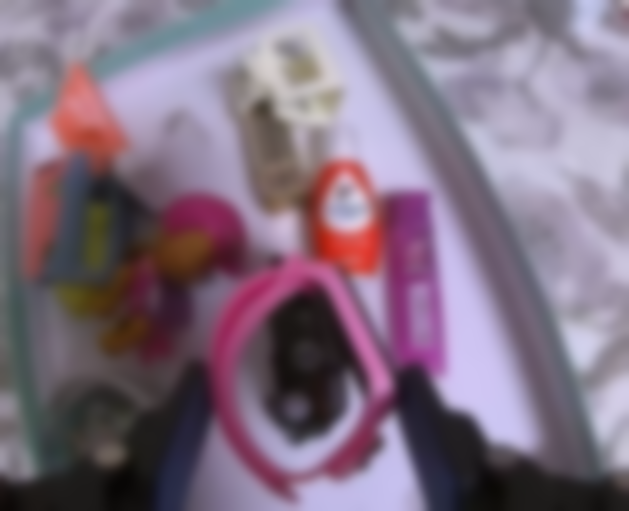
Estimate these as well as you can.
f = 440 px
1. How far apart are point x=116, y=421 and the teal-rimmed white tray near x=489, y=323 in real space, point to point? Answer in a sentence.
The distance separating point x=116, y=421 and the teal-rimmed white tray near x=489, y=323 is roughly 16.2 cm.
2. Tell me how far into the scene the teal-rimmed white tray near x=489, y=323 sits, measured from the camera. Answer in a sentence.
The teal-rimmed white tray near x=489, y=323 has a depth from the camera of 17.8 cm.
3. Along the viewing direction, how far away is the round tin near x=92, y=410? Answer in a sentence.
From where the picture was taken, the round tin near x=92, y=410 is about 16.2 cm away.
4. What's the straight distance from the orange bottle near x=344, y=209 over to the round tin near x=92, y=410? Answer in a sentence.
The distance from the orange bottle near x=344, y=209 to the round tin near x=92, y=410 is 13.7 cm.
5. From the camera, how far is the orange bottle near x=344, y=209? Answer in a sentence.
From the lens, the orange bottle near x=344, y=209 is about 18.0 cm away.
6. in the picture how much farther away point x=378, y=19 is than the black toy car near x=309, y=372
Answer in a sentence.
Seen from the camera, point x=378, y=19 lies further off than the black toy car near x=309, y=372 by about 5.8 cm.
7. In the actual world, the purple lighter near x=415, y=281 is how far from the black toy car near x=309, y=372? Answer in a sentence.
The distance from the purple lighter near x=415, y=281 to the black toy car near x=309, y=372 is 5.7 cm.
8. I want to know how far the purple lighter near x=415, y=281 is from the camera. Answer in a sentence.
Seen from the camera, the purple lighter near x=415, y=281 lies at a depth of 17.5 cm.
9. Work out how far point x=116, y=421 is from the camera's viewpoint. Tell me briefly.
From the lens, point x=116, y=421 is about 15.8 cm away.
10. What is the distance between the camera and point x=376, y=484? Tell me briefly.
Point x=376, y=484 is at a depth of 16.4 cm.
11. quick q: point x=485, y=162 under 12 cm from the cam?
No.
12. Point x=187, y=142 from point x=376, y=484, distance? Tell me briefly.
Point x=187, y=142 and point x=376, y=484 are 16.5 cm apart.
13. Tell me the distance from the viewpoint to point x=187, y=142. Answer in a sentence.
In this image, the depth of point x=187, y=142 is roughly 18.1 cm.
